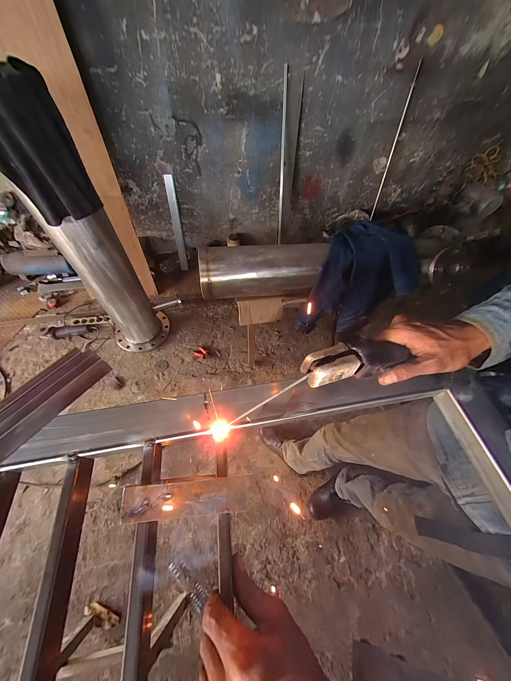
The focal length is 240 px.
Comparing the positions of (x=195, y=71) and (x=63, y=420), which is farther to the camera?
(x=195, y=71)

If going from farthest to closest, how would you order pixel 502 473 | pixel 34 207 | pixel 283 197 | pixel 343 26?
pixel 283 197, pixel 343 26, pixel 34 207, pixel 502 473

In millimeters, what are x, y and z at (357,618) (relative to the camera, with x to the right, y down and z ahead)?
(381, 1039, 882)

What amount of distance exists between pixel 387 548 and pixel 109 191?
7.055 ft

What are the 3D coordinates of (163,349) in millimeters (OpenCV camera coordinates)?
(-577, 59, 1481)

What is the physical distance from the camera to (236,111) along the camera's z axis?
128.7 centimetres

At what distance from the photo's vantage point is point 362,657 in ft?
0.670

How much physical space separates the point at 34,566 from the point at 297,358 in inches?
58.58

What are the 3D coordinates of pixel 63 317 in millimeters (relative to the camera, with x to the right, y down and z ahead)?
(-1300, -159, 1599)

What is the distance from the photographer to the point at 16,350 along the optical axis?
57.39 inches

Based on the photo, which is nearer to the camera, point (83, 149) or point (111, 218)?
point (83, 149)

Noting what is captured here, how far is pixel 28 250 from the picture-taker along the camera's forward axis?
5.112 ft

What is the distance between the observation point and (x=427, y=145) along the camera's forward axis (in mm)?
1595

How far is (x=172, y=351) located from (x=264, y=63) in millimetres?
1531

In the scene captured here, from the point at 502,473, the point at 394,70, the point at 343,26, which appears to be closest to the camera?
the point at 502,473

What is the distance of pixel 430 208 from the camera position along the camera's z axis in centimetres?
176.2

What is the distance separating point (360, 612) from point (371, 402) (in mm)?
1129

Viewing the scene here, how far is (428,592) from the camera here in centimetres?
95.2

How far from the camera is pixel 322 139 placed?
4.781 feet

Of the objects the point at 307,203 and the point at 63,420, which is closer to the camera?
the point at 63,420

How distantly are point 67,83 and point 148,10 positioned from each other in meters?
0.457

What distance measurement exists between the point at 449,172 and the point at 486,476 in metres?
2.344

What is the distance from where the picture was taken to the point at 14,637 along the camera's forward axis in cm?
82.7
